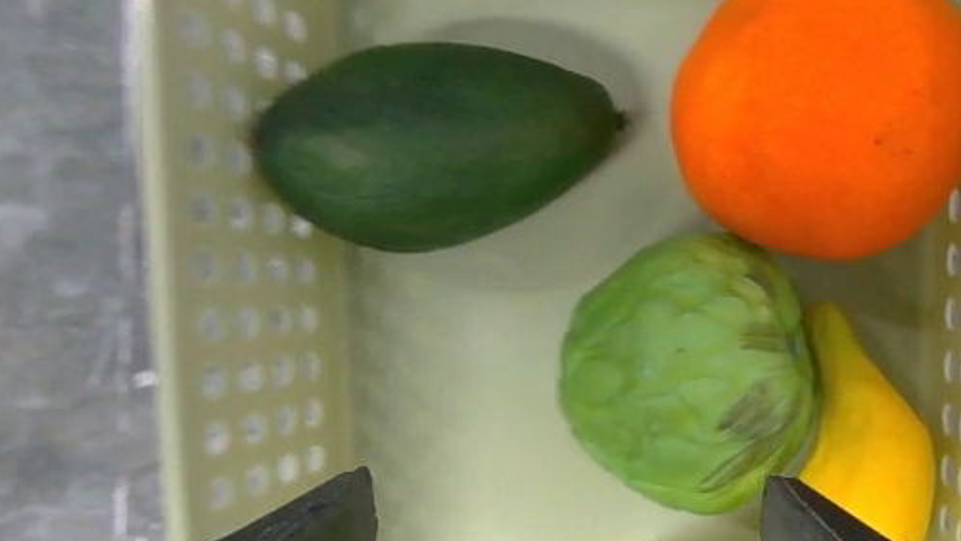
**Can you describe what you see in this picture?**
A pale yellow-green plastic basket with holes in its sides holds a dark green oval item, a round orange one, a green artichoke-like one and a curved yellow one, with dark gripper tips at the bottom edge.

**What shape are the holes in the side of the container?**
Small and round

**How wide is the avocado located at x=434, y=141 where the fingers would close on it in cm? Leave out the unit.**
5.4

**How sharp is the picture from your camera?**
Slightly blurry and soft

